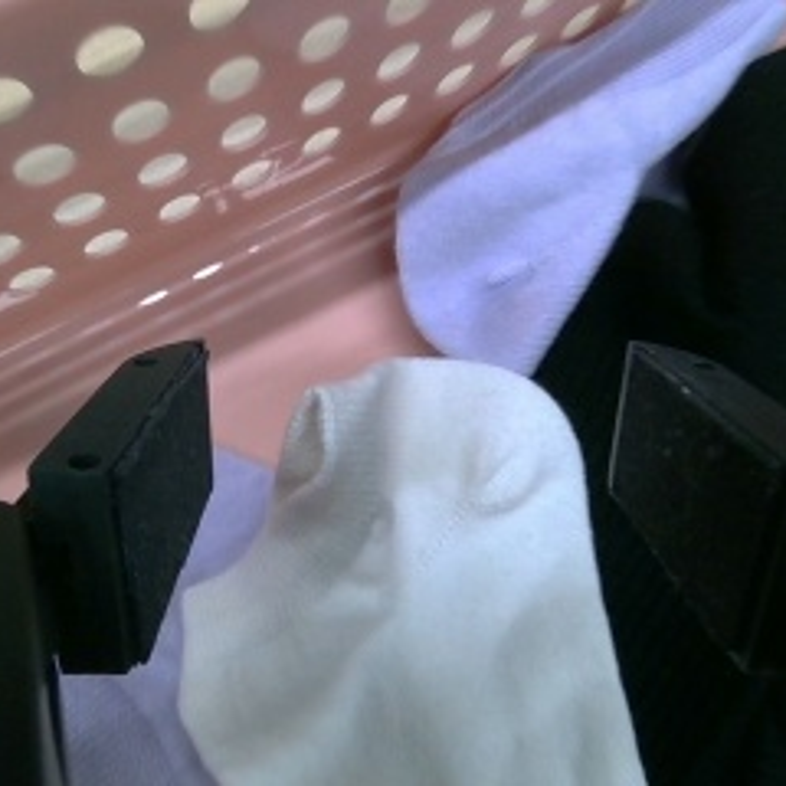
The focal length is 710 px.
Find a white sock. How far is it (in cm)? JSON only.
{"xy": [401, 663], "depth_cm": 12.8}
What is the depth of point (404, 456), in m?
0.130
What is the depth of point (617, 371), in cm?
14.2
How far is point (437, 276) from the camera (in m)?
0.142
